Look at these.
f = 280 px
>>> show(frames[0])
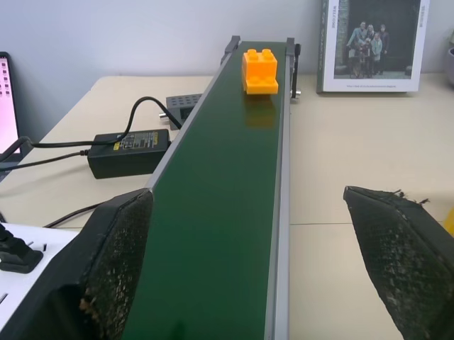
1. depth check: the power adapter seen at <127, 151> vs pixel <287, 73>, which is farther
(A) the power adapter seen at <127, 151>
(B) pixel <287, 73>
(B) pixel <287, 73>
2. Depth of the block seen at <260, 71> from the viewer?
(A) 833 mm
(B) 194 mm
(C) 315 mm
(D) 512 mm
(C) 315 mm
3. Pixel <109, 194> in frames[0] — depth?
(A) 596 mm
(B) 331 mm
(B) 331 mm
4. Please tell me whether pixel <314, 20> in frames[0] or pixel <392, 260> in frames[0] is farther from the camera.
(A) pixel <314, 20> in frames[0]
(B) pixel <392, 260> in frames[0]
(A) pixel <314, 20> in frames[0]
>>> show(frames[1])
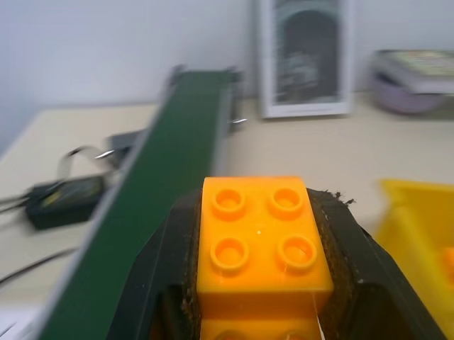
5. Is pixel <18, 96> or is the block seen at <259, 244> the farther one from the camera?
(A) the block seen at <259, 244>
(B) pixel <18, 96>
(B) pixel <18, 96>
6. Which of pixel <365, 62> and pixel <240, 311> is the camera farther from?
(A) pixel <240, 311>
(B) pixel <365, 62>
(B) pixel <365, 62>
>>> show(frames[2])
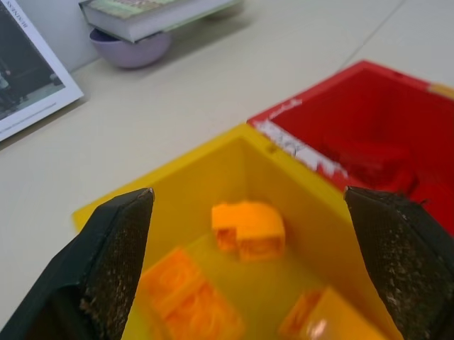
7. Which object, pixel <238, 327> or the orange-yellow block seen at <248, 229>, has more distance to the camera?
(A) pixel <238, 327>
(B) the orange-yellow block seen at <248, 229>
(B) the orange-yellow block seen at <248, 229>
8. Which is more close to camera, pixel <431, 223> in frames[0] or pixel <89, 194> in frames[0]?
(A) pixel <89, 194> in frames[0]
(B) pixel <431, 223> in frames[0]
(B) pixel <431, 223> in frames[0]
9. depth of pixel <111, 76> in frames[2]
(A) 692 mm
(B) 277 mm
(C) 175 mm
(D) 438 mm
(D) 438 mm
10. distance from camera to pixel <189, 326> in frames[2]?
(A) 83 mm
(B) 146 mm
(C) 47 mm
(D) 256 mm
(B) 146 mm
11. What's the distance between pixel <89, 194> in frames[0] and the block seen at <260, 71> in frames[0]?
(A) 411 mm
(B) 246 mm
(B) 246 mm
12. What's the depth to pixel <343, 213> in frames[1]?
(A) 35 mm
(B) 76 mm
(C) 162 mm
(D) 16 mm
(B) 76 mm
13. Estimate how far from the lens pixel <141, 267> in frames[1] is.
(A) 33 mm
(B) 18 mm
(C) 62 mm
(C) 62 mm
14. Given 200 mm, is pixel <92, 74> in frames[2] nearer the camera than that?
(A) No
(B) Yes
(A) No
